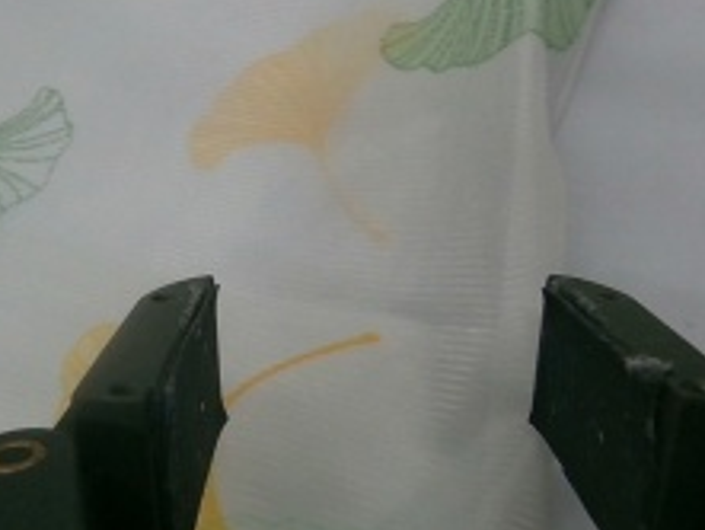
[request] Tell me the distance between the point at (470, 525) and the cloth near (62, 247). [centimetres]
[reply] Roughly 10 cm.
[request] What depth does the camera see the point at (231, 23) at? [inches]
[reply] Roughly 7 in.
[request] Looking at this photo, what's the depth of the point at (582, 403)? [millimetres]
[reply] Roughly 85 mm.
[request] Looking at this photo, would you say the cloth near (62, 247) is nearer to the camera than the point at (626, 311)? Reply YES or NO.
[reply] NO.
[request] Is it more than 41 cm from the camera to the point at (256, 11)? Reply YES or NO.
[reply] NO.
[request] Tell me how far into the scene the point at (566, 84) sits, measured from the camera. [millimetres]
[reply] Roughly 147 mm.
